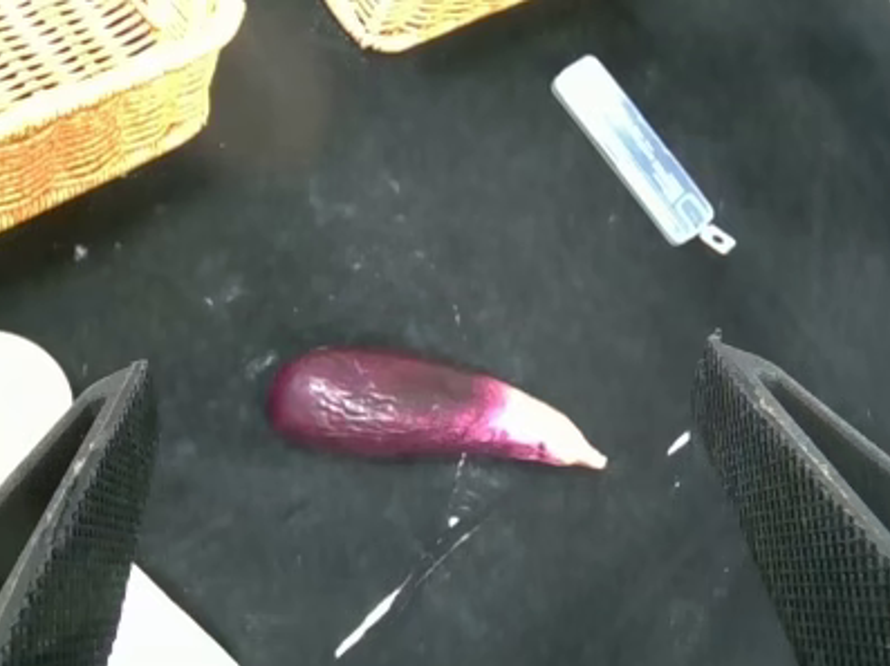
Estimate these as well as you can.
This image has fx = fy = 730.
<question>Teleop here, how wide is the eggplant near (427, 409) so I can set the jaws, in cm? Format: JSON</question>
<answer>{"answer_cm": 4.0}</answer>
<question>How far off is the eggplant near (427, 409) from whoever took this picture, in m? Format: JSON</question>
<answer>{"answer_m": 0.306}</answer>
